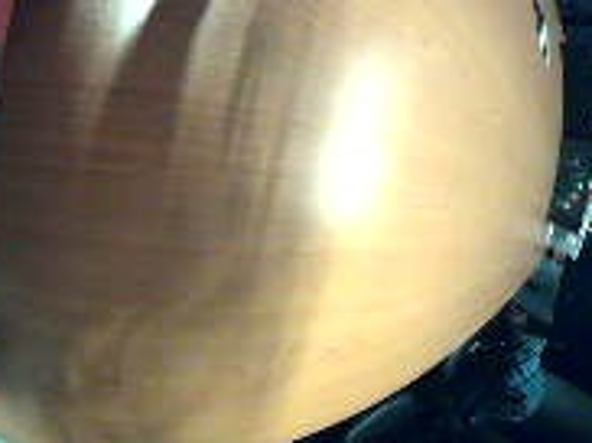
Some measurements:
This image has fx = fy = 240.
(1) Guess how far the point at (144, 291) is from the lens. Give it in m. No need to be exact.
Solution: 0.09
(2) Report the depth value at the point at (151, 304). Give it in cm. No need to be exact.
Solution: 10
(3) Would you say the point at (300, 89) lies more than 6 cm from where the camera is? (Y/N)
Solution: Y
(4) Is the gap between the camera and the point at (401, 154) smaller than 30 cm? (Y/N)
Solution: Y
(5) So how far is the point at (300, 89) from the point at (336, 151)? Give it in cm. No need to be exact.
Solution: 3
